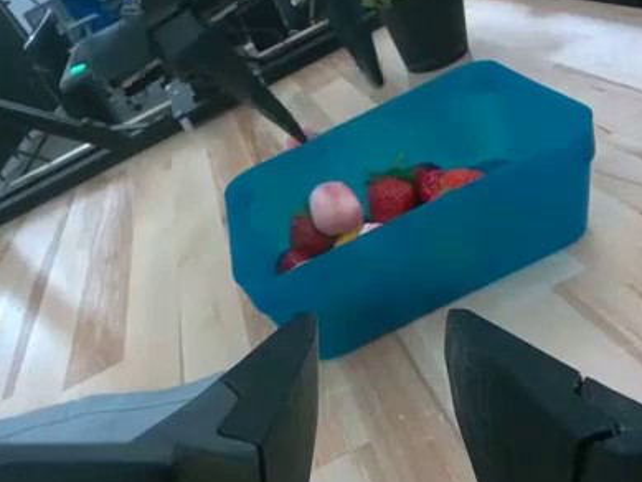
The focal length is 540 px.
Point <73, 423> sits 325 mm from the camera.
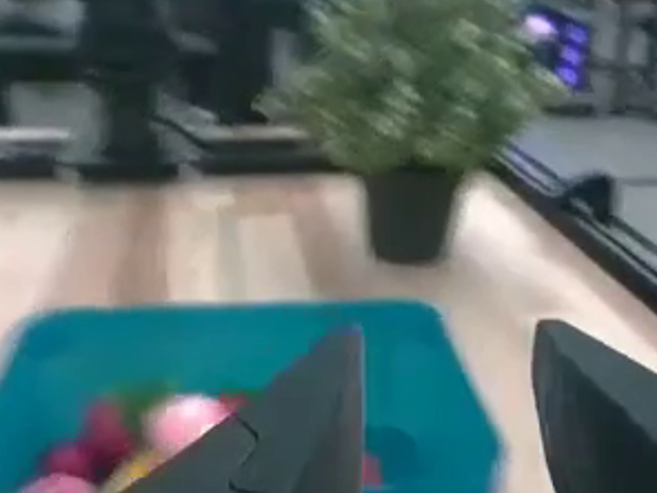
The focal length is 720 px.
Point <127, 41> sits 637 mm from the camera.
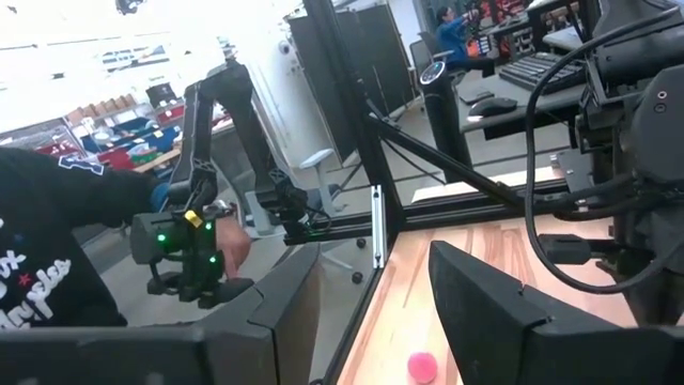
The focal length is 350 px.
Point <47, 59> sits 3734 mm from the camera.
